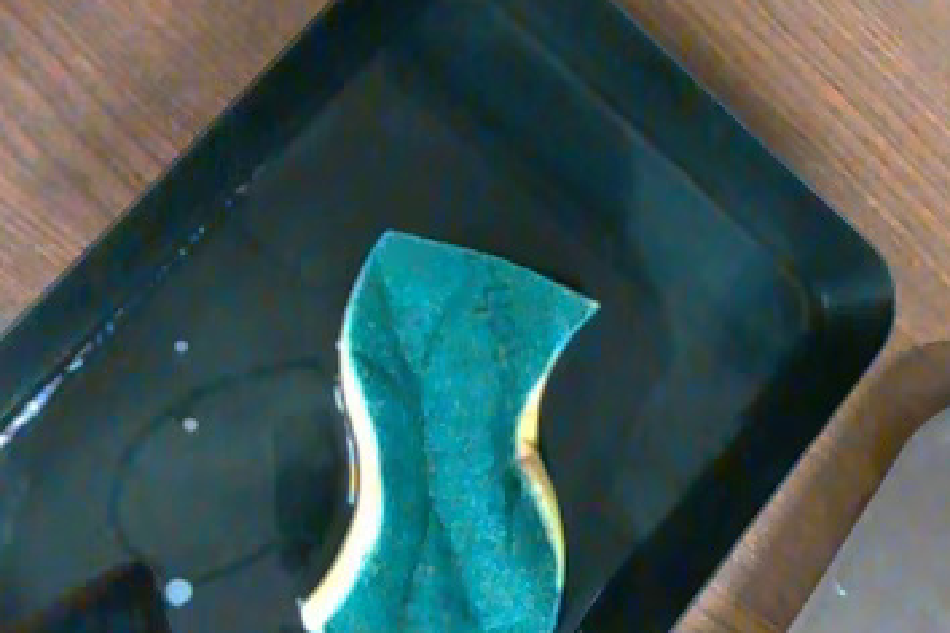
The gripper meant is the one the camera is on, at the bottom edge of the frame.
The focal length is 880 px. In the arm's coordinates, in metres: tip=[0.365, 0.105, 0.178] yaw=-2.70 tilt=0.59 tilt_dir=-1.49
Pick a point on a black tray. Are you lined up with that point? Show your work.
Black tray: pixel (473, 113)
Where the gripper would land: (476, 472)
Offset right in the image ≈ 0.000 m
Offset up in the image ≈ 0.112 m
Image right, in the arm's axes = (cos(yaw), sin(yaw)) = (cos(-2.70), sin(-2.70)) = (-0.904, -0.427)
Image up, in the arm's axes = (-sin(yaw), cos(yaw)) = (0.427, -0.904)
Move = offset right × image right + offset up × image up = 0.000 × (-0.904, -0.427) + 0.112 × (0.427, -0.904) = (0.048, -0.101) m
Target = tip + move = (0.365, 0.105) + (0.048, -0.101) = (0.413, 0.004) m
Length of the move = √(0.048² + (-0.101)²) = 0.112 m
Lined up (within 0.02 m)? 0.112 ≥ 0.02, so no
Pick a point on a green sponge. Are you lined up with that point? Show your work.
Green sponge: pixel (436, 591)
Where the gripper would land: (476, 472)
Offset right in the image ≈ -0.011 m
Offset up in the image ≈ -0.032 m
Image right, in the arm's axes = (cos(yaw), sin(yaw)) = (cos(-2.70), sin(-2.70)) = (-0.904, -0.427)
Image up, in the arm's axes = (-sin(yaw), cos(yaw)) = (0.427, -0.904)
Move = offset right × image right + offset up × image up = -0.011 × (-0.904, -0.427) + (-0.032) × (0.427, -0.904) = (-0.004, 0.034) m
Target = tip + move = (0.365, 0.105) + (-0.004, 0.034) = (0.361, 0.139) m
Length of the move = √((-0.004)² + 0.034²) = 0.034 m
Lined up (within 0.02 m)? 0.034 ≥ 0.02, so no
